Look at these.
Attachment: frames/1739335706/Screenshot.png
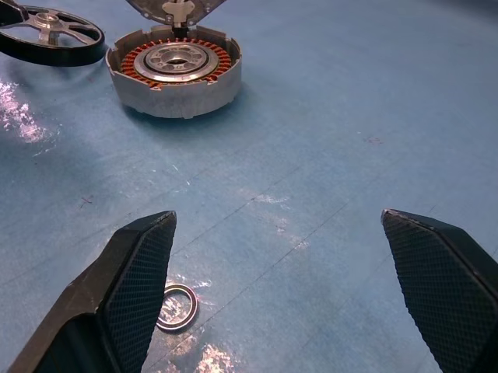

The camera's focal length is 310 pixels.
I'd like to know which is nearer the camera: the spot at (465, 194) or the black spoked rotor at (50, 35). spot at (465, 194)
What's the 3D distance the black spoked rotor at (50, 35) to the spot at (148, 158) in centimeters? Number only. 15.6
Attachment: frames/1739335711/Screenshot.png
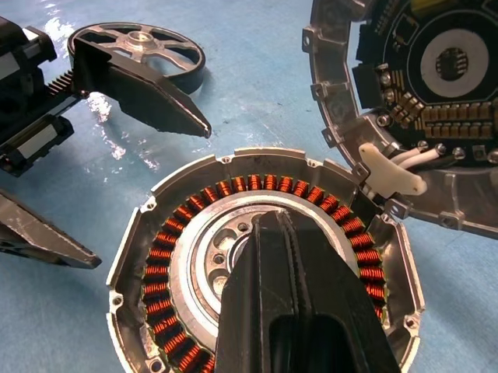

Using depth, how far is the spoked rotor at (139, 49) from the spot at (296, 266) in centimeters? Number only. 19.0
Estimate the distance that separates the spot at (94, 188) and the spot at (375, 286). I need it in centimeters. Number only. 14.4
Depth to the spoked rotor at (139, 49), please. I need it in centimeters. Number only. 20.3
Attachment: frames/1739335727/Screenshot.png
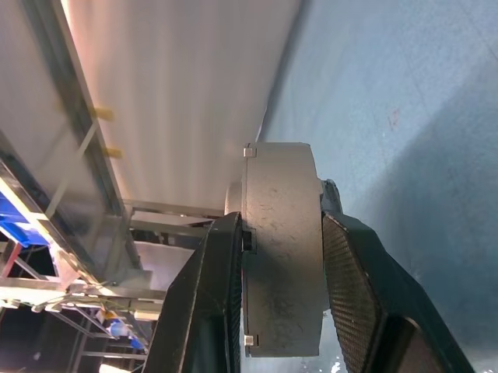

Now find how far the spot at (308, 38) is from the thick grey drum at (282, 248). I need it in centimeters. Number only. 42.9
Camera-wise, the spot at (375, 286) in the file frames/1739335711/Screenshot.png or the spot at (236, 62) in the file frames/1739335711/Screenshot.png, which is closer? spot at (375, 286) in the file frames/1739335711/Screenshot.png
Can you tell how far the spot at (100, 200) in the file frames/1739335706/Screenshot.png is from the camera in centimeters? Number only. 18.0
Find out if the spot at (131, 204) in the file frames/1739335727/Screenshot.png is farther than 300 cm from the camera Nope.
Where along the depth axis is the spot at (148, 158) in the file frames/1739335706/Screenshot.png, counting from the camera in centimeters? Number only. 20.3
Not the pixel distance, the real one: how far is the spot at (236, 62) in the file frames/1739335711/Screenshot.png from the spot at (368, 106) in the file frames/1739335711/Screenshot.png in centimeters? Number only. 15.8
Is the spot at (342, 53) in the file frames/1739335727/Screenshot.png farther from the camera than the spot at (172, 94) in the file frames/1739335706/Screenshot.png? Yep.
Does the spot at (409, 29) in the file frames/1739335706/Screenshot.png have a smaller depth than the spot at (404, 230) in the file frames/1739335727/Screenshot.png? Nope.
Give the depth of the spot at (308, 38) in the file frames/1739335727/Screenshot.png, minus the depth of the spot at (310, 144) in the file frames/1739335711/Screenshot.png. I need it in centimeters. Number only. 26.8
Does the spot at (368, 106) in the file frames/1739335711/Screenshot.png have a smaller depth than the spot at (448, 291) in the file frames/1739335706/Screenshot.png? Nope.
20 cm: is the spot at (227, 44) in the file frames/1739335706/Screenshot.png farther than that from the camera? Yep.
